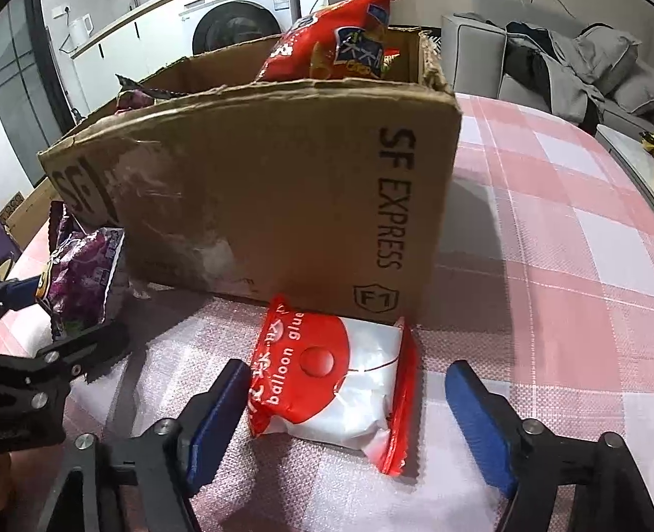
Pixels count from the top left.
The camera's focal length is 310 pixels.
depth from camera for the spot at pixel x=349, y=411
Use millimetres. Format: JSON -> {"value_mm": 107}
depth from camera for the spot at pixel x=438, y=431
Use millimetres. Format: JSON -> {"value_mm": 113}
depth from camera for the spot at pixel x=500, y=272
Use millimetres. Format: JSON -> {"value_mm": 166}
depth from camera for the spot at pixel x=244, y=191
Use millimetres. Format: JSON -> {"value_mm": 106}
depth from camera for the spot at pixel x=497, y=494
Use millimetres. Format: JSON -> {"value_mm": 88}
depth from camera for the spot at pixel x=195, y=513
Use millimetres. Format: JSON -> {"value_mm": 95}
